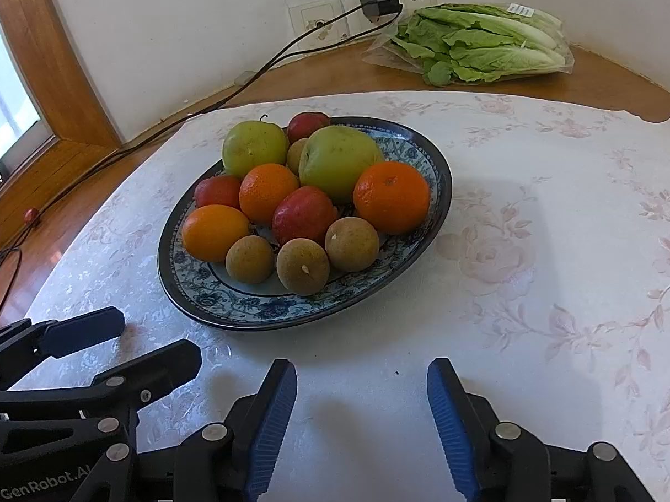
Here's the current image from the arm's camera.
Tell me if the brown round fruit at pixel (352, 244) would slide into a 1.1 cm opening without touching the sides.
no
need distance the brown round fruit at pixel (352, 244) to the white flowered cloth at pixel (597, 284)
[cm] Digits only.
11.8
